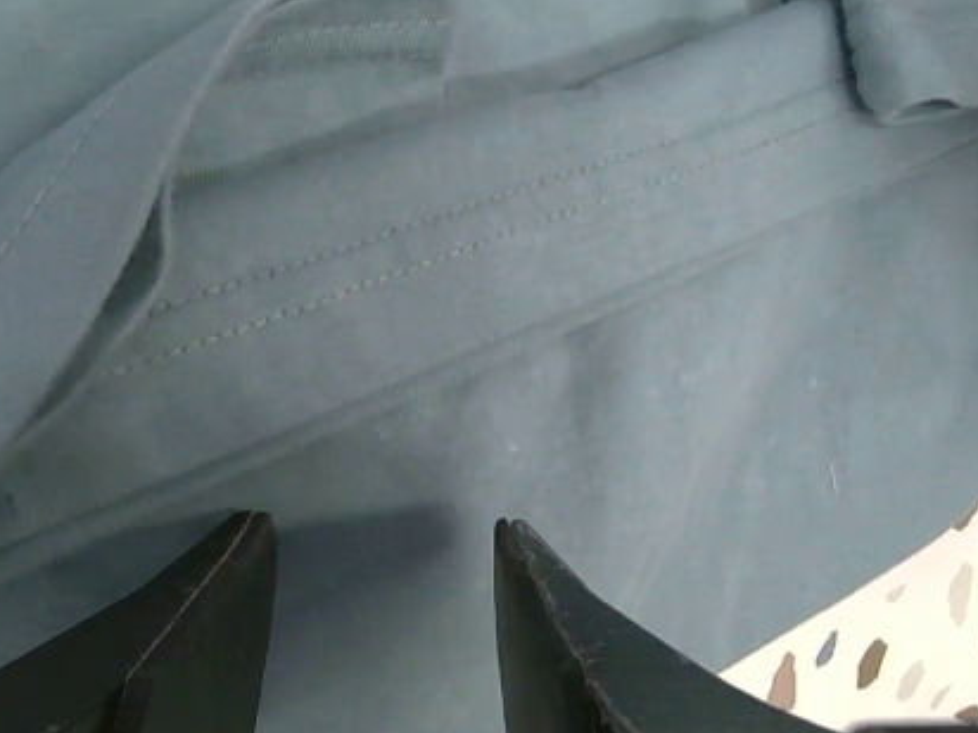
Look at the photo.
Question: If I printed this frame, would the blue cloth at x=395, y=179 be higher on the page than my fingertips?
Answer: Yes.

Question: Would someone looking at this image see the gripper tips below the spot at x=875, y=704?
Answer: No.

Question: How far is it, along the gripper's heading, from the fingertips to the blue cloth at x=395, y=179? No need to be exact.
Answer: 4 cm.

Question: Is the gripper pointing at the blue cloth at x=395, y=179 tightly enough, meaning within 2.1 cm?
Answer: No.

